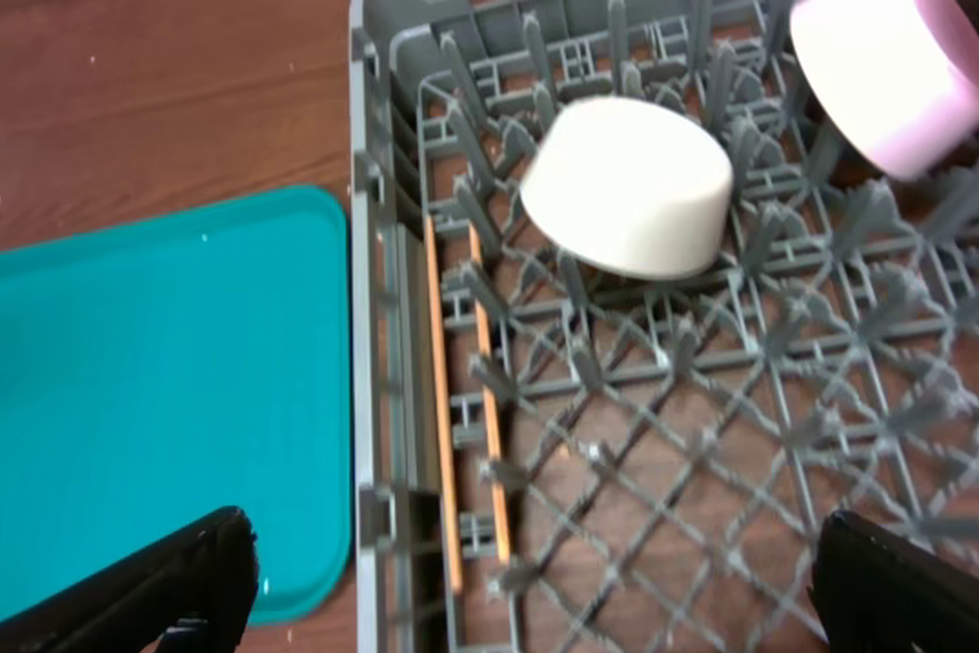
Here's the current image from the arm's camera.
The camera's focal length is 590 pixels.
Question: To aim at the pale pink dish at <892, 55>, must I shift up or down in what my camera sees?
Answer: Up from the camera's view.

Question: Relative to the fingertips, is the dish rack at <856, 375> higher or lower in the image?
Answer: In the image, the dish rack at <856, 375> appears higher than the fingertips.

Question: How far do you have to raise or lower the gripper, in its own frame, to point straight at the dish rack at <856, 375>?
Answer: You'd move 9.4 centimeters down.

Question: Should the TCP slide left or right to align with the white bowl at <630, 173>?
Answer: Looks like right.

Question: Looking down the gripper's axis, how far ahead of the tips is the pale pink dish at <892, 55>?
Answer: 23.2 centimeters.

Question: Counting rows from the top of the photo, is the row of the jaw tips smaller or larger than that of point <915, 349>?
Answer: The row number is larger for the jaw tips.

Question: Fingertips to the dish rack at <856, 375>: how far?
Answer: 30.2 centimeters, roughly.

